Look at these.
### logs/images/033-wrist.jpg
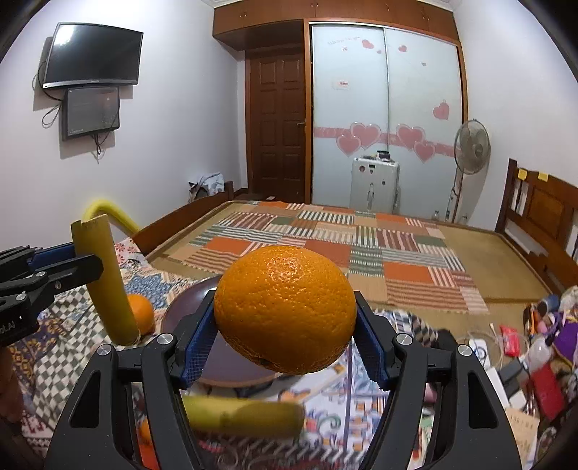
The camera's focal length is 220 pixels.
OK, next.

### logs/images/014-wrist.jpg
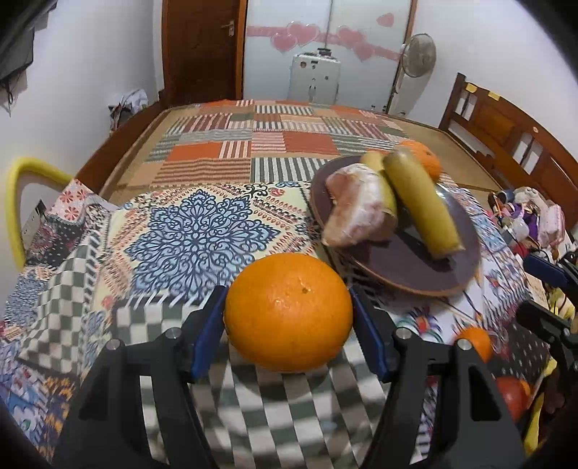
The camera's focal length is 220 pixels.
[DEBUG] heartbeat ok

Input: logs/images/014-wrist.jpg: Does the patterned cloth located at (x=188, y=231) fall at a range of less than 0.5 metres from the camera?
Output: Yes
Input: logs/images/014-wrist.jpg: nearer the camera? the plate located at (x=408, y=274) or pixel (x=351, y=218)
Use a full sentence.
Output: Checking the plate located at (x=408, y=274) against pixel (x=351, y=218), the one with less depth is pixel (x=351, y=218).
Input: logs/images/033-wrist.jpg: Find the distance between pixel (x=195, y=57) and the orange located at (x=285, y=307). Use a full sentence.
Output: Pixel (x=195, y=57) and the orange located at (x=285, y=307) sit about 2.40 metres from each other.
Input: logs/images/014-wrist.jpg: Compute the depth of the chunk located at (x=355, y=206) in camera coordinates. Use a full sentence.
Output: The distance between the camera and the chunk located at (x=355, y=206) comes out to 0.14 metres.
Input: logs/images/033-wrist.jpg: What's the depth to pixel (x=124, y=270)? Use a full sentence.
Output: The camera sees pixel (x=124, y=270) at a depth of 0.38 metres.
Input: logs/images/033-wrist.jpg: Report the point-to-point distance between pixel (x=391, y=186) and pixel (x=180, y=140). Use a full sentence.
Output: The estimated distance from pixel (x=180, y=140) to pixel (x=391, y=186) is 1.76 metres.
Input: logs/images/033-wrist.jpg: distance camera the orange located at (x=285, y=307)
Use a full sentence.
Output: The range from the camera to the orange located at (x=285, y=307) is 0.08 metres.
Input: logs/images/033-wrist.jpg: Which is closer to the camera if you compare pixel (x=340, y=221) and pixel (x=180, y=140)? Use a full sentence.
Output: Comparing how far pixel (x=340, y=221) and pixel (x=180, y=140) are from the camera, the nearer is pixel (x=340, y=221).
